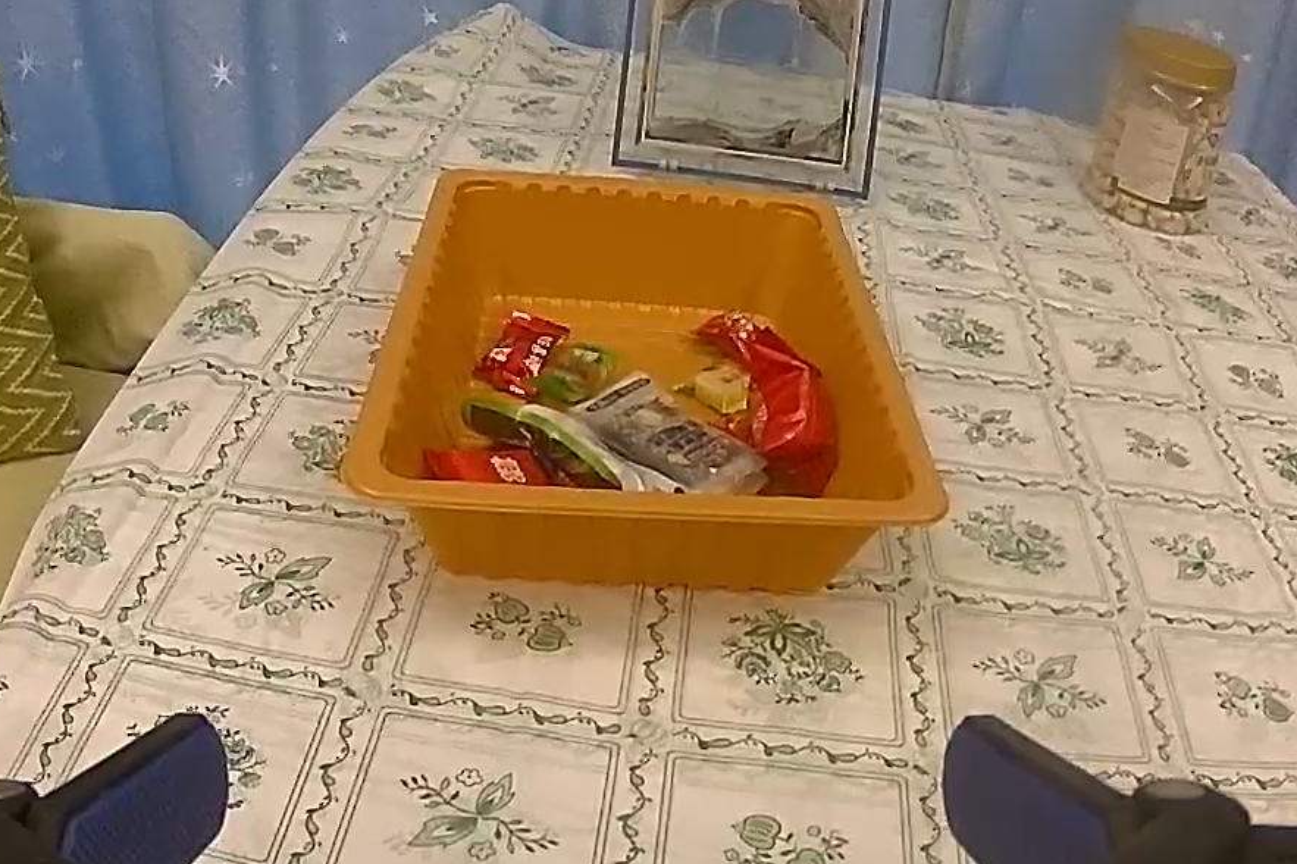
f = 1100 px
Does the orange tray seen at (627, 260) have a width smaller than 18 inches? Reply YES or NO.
YES
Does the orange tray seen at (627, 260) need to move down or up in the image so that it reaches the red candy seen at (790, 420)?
down
